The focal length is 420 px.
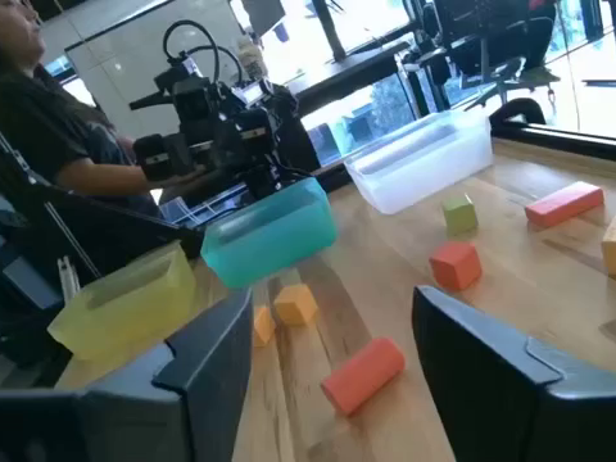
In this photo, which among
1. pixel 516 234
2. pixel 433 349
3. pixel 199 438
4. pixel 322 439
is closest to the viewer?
pixel 199 438

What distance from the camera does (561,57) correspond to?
10.920 ft

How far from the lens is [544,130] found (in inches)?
22.47

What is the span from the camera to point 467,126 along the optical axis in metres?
0.61

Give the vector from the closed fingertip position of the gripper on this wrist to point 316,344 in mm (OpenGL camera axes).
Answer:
(0, -90, -289)

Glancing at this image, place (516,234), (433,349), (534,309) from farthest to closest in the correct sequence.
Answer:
(516,234), (534,309), (433,349)

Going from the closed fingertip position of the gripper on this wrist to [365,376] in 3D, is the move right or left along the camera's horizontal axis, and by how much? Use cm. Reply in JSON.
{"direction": "right", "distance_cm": 3.4}

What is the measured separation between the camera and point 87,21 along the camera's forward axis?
9.646 ft

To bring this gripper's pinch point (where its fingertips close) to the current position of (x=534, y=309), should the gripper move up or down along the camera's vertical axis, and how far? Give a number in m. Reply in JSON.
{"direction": "down", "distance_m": 0.042}

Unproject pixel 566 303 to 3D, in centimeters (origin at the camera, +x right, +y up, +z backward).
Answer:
(19.4, -5.5, -31.6)

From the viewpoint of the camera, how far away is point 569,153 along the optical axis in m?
0.52

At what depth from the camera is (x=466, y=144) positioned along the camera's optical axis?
0.56m

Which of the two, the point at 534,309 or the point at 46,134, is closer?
the point at 534,309

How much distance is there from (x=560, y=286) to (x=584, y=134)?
0.906 feet

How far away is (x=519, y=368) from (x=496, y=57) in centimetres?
348.6

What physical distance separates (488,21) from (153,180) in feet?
7.66

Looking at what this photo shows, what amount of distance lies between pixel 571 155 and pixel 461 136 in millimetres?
129

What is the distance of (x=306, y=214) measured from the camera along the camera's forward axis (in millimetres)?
547

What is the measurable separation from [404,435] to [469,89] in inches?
132.83

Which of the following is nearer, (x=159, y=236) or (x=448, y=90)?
(x=159, y=236)

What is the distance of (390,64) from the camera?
114.7 centimetres

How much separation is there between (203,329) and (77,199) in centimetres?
72.5

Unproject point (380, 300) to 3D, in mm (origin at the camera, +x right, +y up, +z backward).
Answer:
(72, -69, -416)

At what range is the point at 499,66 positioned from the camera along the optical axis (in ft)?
10.31

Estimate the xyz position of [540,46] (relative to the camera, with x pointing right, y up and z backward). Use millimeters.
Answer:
(1614, 1278, -2913)

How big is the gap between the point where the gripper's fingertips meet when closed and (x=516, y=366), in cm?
5.1

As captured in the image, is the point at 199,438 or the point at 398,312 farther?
the point at 398,312
